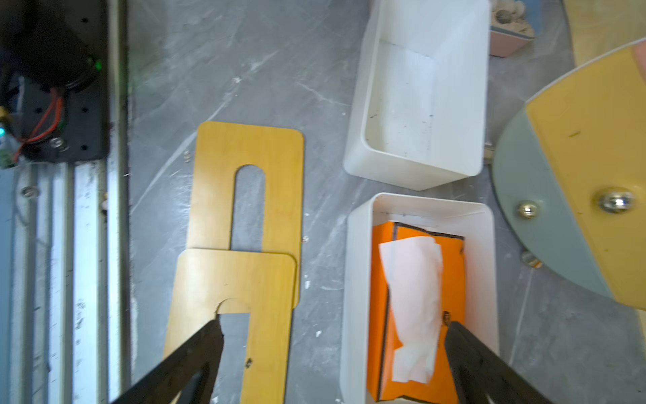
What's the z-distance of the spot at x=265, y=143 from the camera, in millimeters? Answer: 288
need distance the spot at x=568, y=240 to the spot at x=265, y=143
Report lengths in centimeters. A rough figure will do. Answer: 34
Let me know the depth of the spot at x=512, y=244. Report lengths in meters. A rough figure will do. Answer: 0.35
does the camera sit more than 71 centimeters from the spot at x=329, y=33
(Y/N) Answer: N
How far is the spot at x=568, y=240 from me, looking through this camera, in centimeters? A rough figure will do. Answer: 23
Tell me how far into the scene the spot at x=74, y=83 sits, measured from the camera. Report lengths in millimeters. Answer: 242
